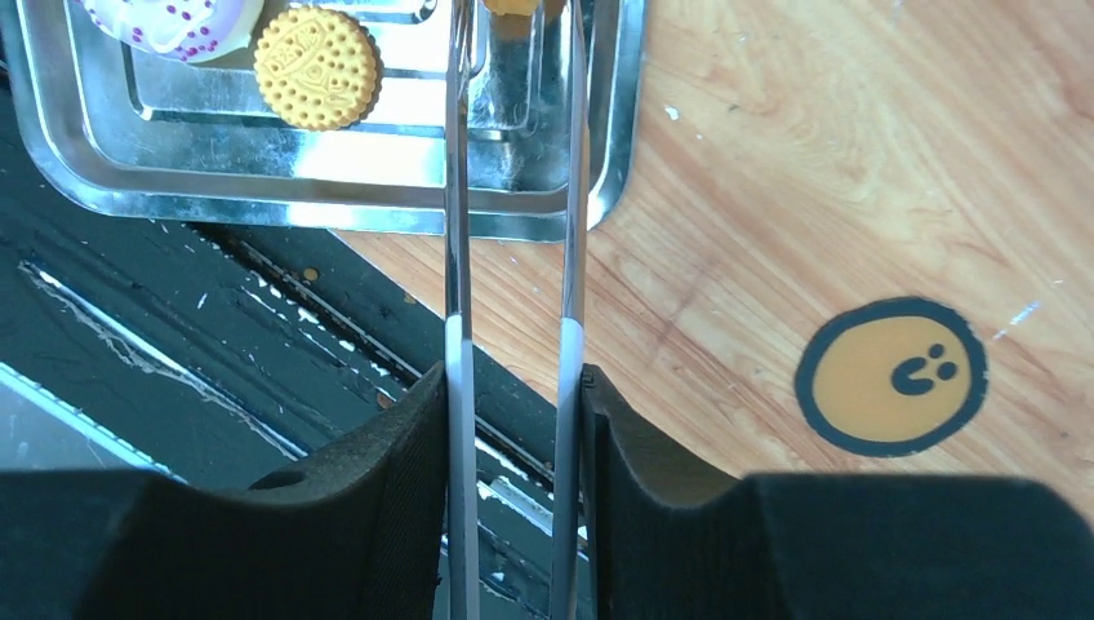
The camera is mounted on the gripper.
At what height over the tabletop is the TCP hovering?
0.112 meters
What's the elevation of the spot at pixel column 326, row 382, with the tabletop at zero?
0.000 meters
